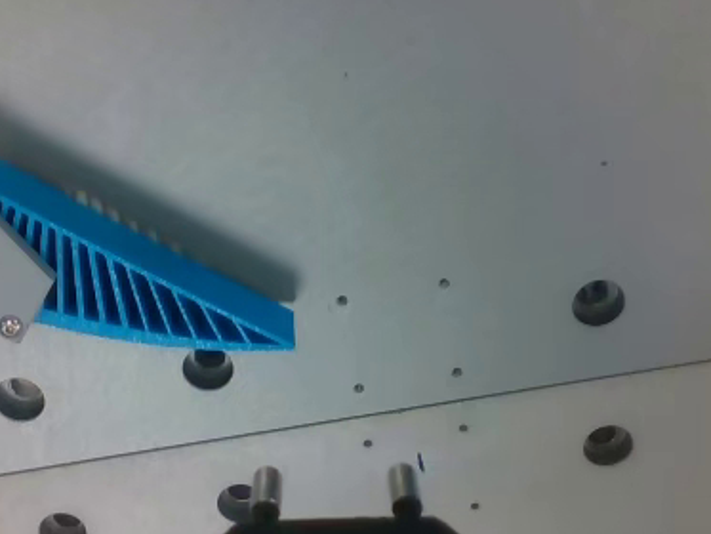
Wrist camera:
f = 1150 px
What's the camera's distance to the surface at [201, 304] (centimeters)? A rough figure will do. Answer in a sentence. The z-distance from the camera to the surface at [201, 304] is 37 cm.
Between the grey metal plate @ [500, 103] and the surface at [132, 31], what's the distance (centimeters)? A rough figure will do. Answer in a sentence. The distance from the grey metal plate @ [500, 103] to the surface at [132, 31] is 12 cm.
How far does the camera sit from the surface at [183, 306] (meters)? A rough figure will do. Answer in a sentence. The distance between the lens and the surface at [183, 306] is 0.37 m.
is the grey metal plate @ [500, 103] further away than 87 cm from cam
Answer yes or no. no
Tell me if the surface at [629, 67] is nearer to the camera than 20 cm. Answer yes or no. no
